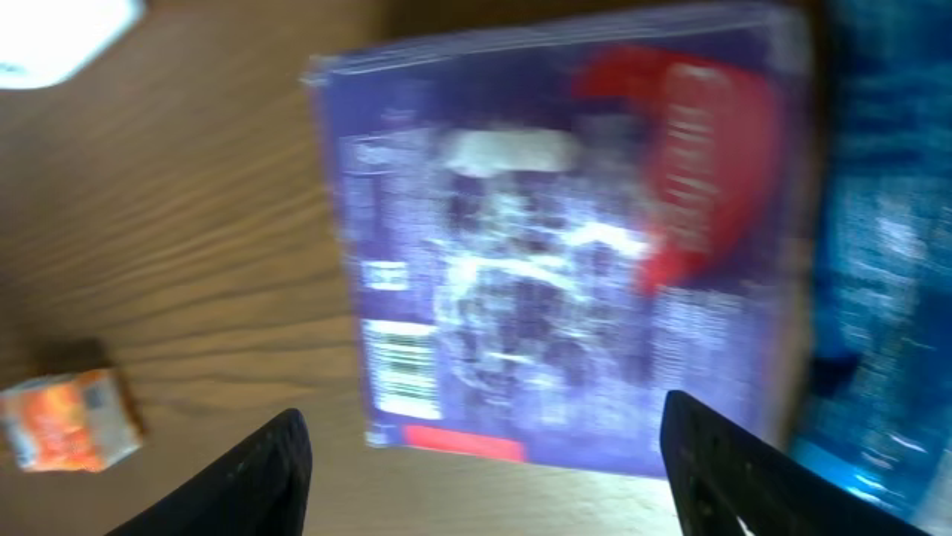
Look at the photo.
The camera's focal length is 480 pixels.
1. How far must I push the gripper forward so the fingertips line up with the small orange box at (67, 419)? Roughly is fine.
5 in
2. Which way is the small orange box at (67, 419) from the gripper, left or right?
left
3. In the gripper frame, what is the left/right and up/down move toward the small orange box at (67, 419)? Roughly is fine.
left by 9 in, then down by 5 in
